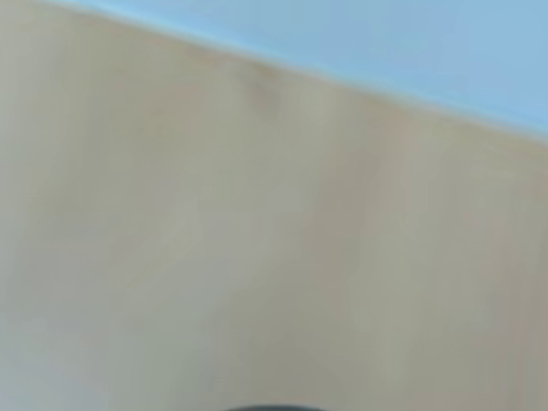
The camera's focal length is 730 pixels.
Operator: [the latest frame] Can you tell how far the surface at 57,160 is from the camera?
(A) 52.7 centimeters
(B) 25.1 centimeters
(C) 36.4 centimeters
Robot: B
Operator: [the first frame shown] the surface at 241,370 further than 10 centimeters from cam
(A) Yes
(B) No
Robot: A
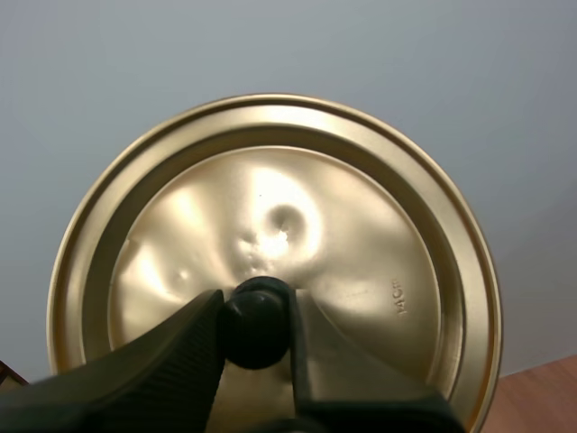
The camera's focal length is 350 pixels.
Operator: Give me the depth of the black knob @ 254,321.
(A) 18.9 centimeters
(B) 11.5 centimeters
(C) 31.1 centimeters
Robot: B
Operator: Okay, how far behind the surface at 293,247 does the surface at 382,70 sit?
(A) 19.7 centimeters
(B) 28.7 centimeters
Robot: A
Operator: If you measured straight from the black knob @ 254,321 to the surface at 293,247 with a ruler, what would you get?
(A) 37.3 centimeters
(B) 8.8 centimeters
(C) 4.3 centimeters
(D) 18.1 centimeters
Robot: C
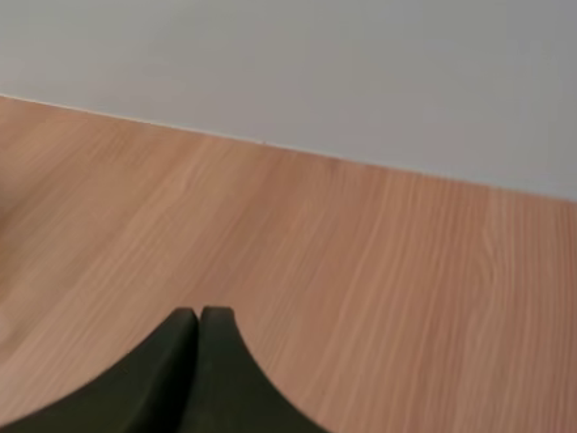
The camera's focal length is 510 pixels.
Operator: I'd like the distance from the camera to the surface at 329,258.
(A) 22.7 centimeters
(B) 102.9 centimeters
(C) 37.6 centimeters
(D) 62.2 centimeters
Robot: C
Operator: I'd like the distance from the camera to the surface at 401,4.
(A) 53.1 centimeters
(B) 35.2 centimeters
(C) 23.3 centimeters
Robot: B
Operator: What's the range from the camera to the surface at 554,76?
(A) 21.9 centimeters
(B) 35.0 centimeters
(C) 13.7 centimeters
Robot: B
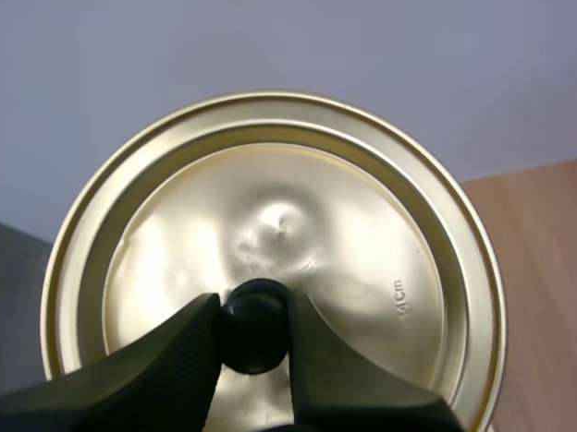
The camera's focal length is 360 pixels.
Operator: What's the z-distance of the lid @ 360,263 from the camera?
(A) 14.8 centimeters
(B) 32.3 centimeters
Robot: A
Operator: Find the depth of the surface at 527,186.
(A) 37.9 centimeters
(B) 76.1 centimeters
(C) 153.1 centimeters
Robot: A
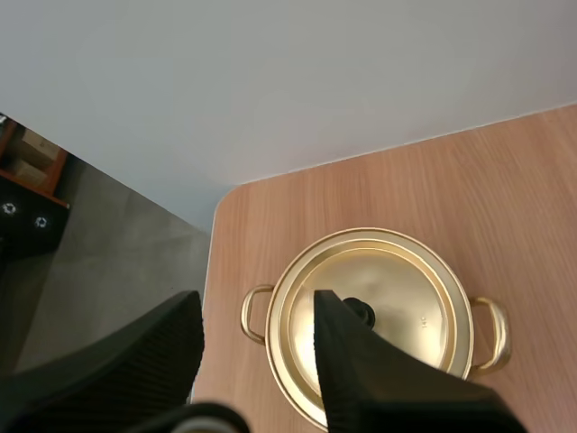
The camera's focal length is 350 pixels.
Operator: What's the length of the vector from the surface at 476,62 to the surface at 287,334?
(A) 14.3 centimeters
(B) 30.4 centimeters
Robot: B
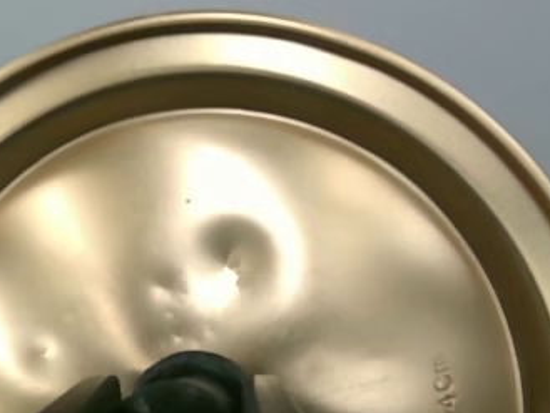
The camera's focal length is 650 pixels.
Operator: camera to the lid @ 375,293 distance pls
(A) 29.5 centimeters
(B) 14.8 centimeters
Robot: B
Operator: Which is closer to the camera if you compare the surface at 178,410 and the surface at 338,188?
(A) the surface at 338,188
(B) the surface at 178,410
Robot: B
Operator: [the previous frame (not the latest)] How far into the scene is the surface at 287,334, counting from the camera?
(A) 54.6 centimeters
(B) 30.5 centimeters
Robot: B
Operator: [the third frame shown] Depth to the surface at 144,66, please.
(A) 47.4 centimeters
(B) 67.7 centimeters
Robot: A
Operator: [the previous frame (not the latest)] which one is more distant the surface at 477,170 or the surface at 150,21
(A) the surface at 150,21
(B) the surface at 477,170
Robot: B
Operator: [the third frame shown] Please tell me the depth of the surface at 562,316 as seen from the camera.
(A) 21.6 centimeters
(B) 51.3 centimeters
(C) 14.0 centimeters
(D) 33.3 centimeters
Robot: D
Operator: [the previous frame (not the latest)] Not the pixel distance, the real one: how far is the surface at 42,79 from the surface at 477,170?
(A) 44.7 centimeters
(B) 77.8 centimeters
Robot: A
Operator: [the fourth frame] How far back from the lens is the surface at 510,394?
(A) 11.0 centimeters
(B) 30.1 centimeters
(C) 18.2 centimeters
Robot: B
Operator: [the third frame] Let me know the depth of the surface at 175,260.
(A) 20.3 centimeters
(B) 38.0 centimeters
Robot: B
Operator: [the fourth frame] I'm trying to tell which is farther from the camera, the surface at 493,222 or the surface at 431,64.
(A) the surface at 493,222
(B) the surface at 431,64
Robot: A
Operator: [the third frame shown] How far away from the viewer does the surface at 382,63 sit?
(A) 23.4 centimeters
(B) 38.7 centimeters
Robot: B
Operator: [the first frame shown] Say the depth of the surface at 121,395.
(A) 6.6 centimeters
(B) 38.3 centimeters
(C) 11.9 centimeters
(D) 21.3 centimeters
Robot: D
